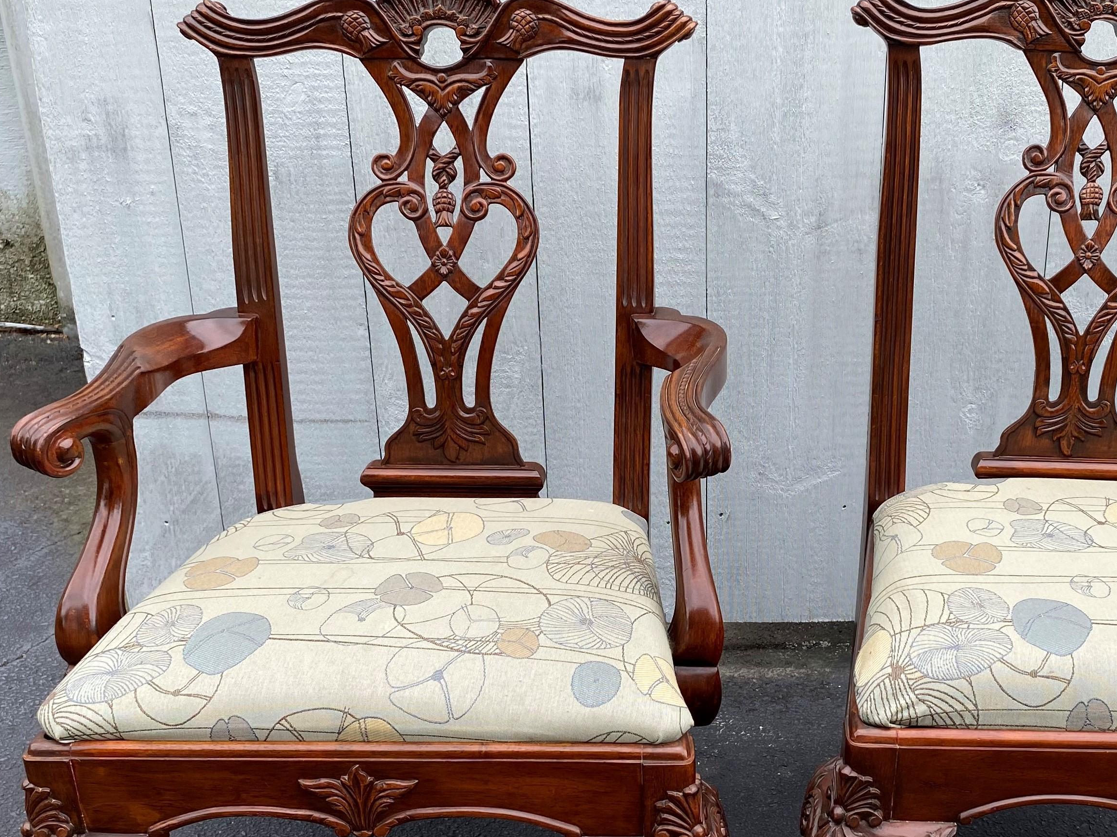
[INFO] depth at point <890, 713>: 143.3 cm
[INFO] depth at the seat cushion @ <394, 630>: 145.3 cm
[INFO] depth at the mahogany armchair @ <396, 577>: 154.6 cm
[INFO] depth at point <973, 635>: 145.8 cm
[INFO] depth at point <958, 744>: 143.9 cm
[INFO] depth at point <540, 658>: 142.9 cm
